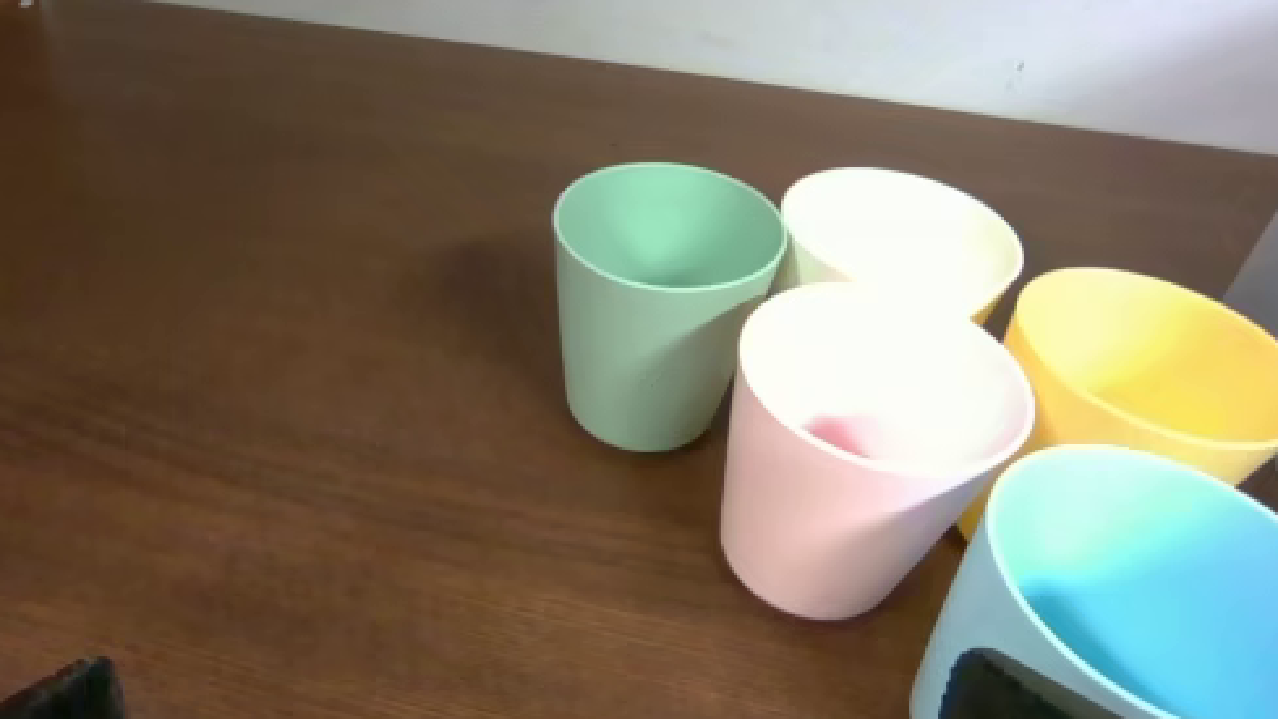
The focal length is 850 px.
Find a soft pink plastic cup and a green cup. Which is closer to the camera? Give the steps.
Soft pink plastic cup: pixel (884, 409), depth: about 27.0 cm
Green cup: pixel (667, 231), depth: about 31.1 cm
Depths: 27.0 < 31.1
Closer to the camera: soft pink plastic cup
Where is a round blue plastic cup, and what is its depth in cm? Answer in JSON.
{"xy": [1146, 584], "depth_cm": 22.0}
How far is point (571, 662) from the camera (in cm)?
25.4
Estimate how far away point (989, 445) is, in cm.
23.0
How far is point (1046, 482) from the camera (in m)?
0.209
